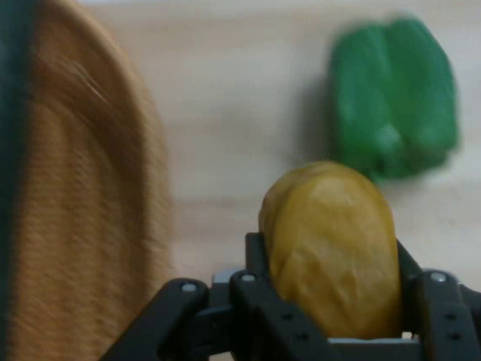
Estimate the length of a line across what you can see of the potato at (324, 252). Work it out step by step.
True size ≈ 3.8 cm
Edge pixels: (267, 258), (396, 245)
Size in the image = sqrt((396 - 267)^2 + (258 - 245)^2) = 130 px
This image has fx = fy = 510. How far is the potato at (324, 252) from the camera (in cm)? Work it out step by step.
Distance = focal length * true size / size in the image = 510 * 3.8 / 130 = 14.9 cm
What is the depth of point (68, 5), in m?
0.293
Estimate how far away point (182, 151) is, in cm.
34.6
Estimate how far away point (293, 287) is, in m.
0.140
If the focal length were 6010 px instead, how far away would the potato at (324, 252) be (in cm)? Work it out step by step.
Distance = focal length * true size / size in the image = 6010 * 3.8 / 130 = 175.7 cm
